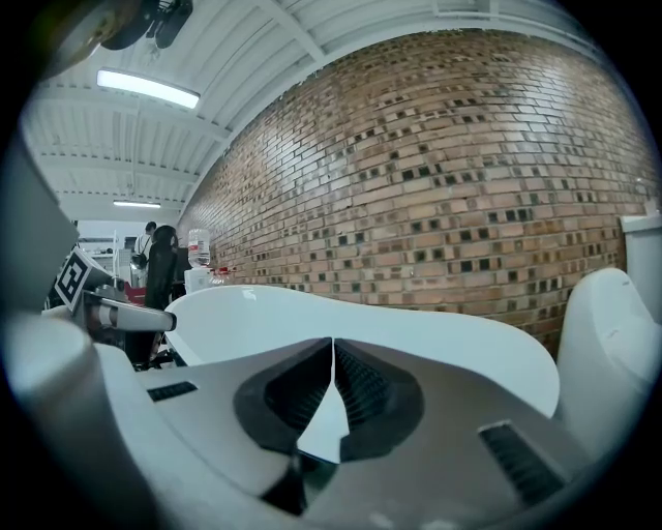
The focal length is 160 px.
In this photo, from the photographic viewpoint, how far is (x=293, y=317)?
2.784 ft

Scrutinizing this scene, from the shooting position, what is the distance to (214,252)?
1659 millimetres

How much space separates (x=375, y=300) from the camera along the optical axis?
0.689m

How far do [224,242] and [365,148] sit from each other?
1.595 meters

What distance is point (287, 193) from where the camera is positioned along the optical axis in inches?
37.55

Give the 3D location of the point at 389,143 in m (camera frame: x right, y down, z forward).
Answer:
(0.271, -0.568, 0.611)

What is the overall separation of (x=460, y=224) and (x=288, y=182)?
3.253ft

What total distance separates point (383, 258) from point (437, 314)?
31.7 centimetres

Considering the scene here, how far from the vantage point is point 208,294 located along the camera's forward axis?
2.193ft

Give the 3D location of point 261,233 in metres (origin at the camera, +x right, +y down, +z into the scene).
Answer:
(-0.541, -0.220, 1.110)

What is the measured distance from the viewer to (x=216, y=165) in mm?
1728

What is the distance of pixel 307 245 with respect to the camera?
2.881 feet

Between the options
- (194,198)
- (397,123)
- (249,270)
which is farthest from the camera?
(194,198)

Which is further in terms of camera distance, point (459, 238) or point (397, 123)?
point (397, 123)

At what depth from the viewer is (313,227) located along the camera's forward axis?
0.851m

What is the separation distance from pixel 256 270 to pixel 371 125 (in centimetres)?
123.7

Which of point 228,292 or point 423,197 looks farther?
point 228,292

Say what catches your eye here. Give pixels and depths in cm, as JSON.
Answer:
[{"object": "tub", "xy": [414, 332], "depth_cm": 54.0}]
